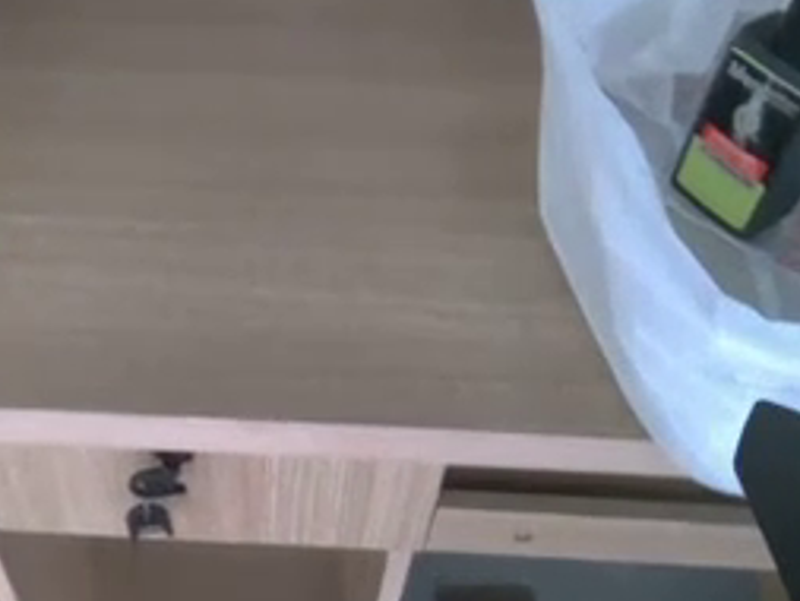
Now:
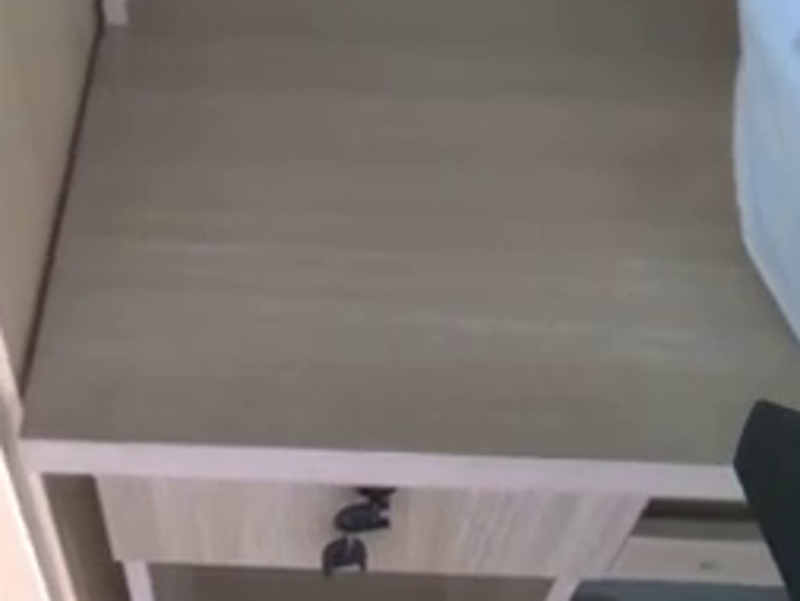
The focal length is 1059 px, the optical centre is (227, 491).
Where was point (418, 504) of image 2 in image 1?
[219, 470]
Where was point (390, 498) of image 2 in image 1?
[187, 463]
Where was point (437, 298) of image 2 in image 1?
[238, 269]
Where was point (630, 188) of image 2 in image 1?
[447, 165]
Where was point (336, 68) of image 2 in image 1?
[175, 48]
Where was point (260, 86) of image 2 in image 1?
[97, 65]
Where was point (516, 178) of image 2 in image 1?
[336, 155]
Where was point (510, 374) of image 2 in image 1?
[298, 342]
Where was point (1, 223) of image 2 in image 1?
out of view
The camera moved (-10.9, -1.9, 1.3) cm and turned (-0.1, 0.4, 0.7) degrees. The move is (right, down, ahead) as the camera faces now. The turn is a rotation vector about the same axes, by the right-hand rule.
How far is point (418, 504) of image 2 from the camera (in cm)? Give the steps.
Match in image 1: (219, 470)
Lens distortion: small
Without the rotation = (219, 470) rotated by (0.1, -0.4, -0.7) degrees = (211, 468)
Disparity in x = 211 - 418 = -207 px
Pixels from centre = 211 - 227 = -16 px
Depth = (focal length * move right - pixels from centre * move ahead) / disparity = (1059 * (-10.9) - (-16) * 1.3) / (-207) = (-11543.1 - (-20.8)) / (-207) = -11522.3 / (-207) = 55.7 cm
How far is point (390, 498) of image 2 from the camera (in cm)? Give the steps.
Match in image 1: (187, 463)
Lens distortion: small
Without the rotation = (187, 463) rotated by (0.1, -0.4, -0.7) degrees = (179, 462)
Disparity in x = 179 - 390 = -211 px
Pixels from centre = 179 - 227 = -48 px
Depth = (focal length * move right - pixels from centre * move ahead) / disparity = (1059 * (-10.9) - (-48) * 1.3) / (-211) = (-11543.1 - (-62.4)) / (-211) = -11480.7 / (-211) = 54.4 cm
